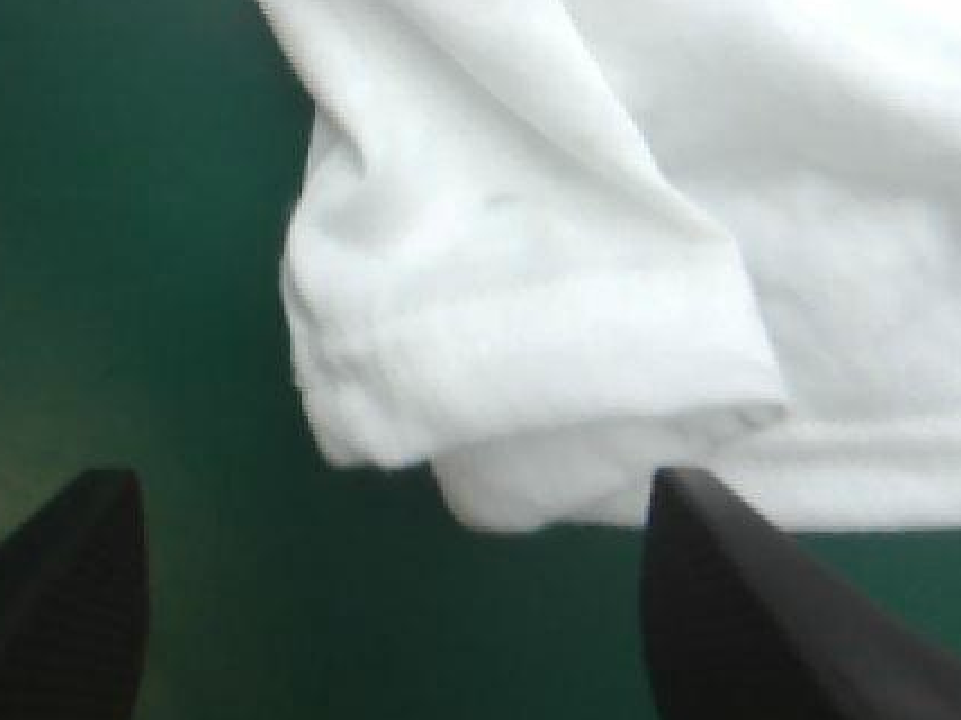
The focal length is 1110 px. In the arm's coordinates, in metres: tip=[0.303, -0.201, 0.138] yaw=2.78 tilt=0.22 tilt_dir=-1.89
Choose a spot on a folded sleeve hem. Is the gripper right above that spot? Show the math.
Folded sleeve hem: pixel (548, 381)
Spot straight below the gripper: (404, 438)
Error right in the image: about 0.021 m
Error up in the image: about 0.008 m
Image right, in the arm's axes = (cos(yaw), sin(yaw)) = (cos(2.78), sin(2.78)) = (-0.935, 0.354)
Image up, in the arm's axes = (-sin(yaw), cos(yaw)) = (-0.354, -0.935)
Move = error right * image right + error up * image up = 0.021 * (-0.935, 0.354) + 0.008 * (-0.354, -0.935) = (-0.022, 0.000) m
Goal = tip + move = (0.303, -0.201) + (-0.022, 0.000) = (0.281, -0.201) m
Length of the move = sqrt((-0.022)^2 + 0.000^2) = 0.022 m
Lined up (within 0.02 m)? 0.022 >= 0.02, so no
